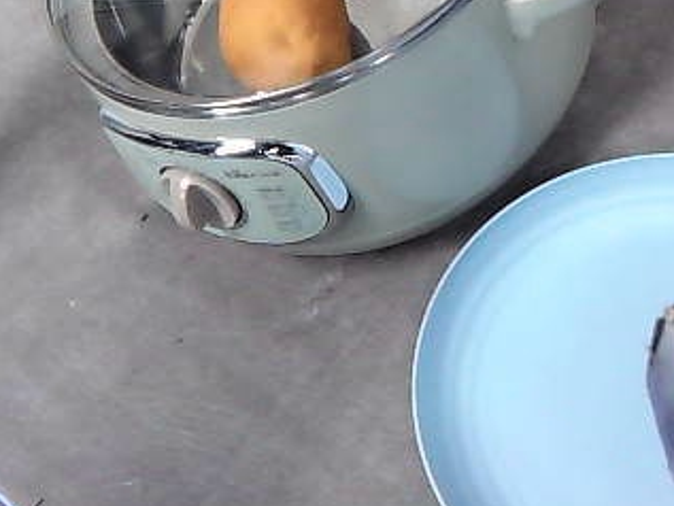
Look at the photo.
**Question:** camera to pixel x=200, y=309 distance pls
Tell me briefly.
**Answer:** Close to 498 millimetres.

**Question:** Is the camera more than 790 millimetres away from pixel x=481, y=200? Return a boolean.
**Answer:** false

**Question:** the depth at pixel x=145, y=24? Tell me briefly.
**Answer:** That's 475 millimetres.

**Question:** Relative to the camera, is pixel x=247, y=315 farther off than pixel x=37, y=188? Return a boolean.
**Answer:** false

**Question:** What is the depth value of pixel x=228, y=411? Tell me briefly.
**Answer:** That's 464 millimetres.

